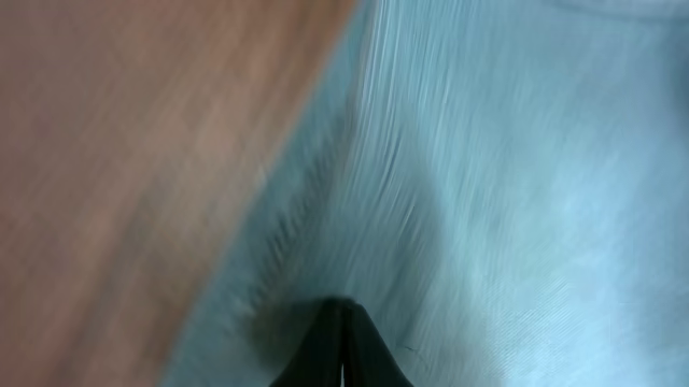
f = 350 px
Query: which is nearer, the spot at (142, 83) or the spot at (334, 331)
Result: The spot at (334, 331).
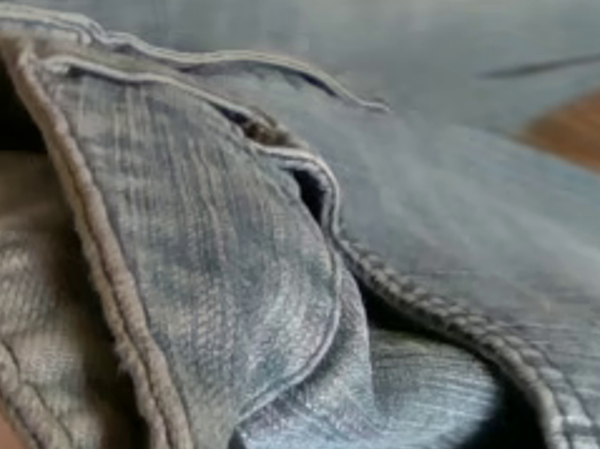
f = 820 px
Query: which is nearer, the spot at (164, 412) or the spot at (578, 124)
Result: The spot at (164, 412).
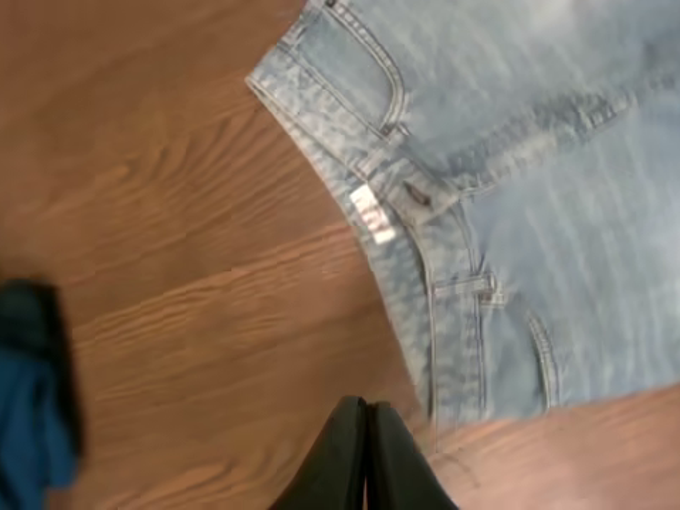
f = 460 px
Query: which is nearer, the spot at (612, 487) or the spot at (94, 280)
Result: The spot at (612, 487).
